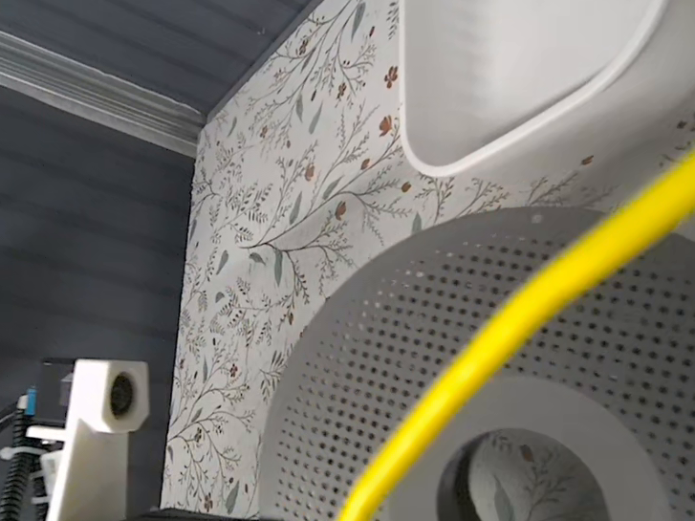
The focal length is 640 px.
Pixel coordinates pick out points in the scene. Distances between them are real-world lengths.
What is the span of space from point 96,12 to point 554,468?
0.682 m

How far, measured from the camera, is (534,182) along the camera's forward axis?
1.305ft

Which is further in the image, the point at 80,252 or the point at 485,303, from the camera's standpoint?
the point at 80,252

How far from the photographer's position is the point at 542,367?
0.229 metres

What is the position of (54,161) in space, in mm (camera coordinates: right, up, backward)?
(-384, 120, -799)

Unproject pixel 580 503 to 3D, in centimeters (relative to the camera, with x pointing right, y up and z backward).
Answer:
(11.0, -11.2, -32.6)

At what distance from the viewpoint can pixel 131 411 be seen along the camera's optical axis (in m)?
0.297

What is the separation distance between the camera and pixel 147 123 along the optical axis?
0.880 metres

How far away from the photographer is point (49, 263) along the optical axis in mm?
757

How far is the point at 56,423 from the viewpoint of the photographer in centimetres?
27.8

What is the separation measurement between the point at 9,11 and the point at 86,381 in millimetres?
635

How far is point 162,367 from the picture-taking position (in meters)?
0.809

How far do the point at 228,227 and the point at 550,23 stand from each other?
1.375 ft

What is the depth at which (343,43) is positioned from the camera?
0.614 m

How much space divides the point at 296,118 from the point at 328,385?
0.437 m

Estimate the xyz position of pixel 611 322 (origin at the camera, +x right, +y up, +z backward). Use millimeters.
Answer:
(82, -20, -221)

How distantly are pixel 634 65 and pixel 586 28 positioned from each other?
10.9cm

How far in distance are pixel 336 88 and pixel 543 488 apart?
0.387 m

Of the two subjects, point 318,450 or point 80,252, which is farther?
point 80,252

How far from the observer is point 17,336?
0.712m

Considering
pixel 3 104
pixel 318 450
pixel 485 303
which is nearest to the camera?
pixel 485 303

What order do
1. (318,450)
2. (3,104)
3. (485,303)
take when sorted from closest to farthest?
(485,303) < (318,450) < (3,104)
